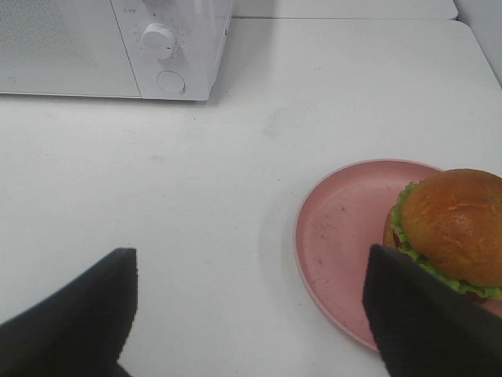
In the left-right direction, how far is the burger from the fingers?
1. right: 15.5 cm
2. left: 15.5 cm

1.

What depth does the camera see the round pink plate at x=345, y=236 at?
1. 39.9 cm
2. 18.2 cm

1.

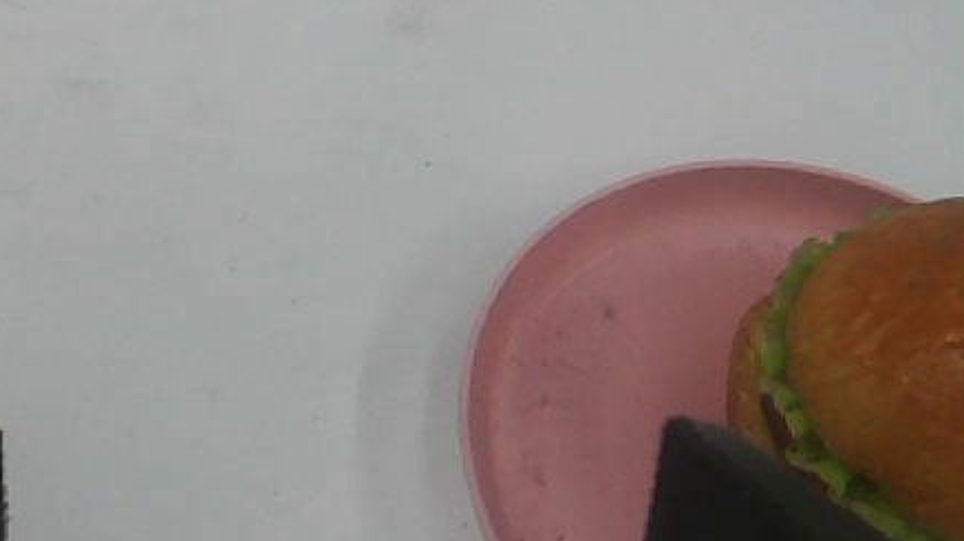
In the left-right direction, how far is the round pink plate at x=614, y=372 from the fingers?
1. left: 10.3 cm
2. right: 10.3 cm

2.

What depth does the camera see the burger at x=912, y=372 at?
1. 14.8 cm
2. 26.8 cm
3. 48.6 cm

2.

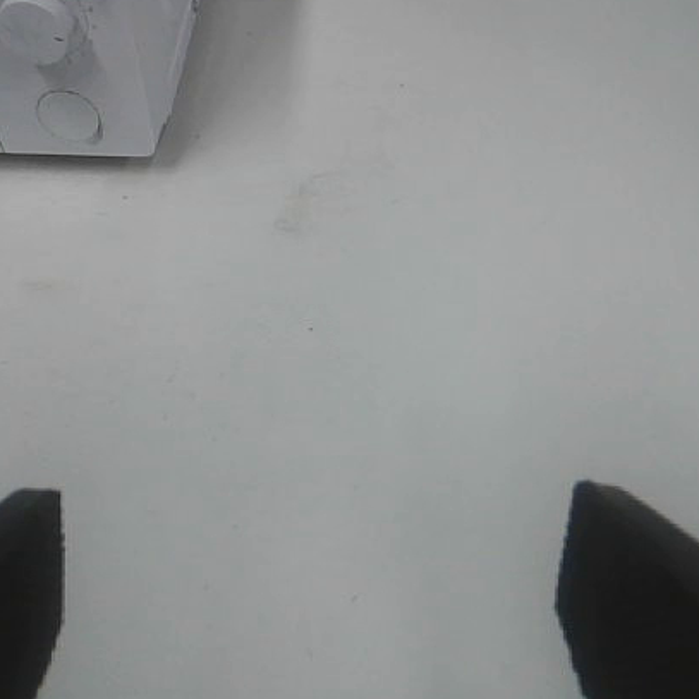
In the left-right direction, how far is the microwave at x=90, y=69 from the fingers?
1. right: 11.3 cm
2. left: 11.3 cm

2.

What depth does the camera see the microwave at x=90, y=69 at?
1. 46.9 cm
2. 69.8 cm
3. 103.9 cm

1.

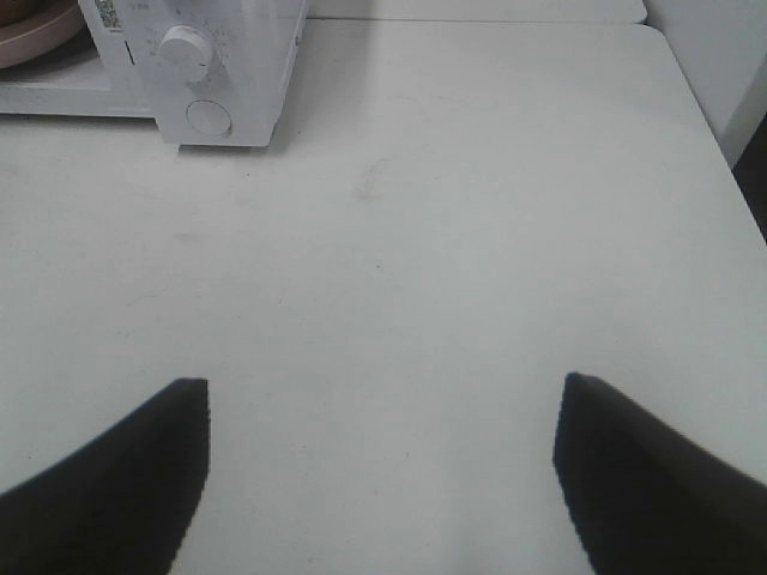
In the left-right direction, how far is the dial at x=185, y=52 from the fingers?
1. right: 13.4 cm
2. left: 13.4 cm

2.

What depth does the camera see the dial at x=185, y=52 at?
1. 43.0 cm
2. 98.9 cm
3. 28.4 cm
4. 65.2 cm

1.

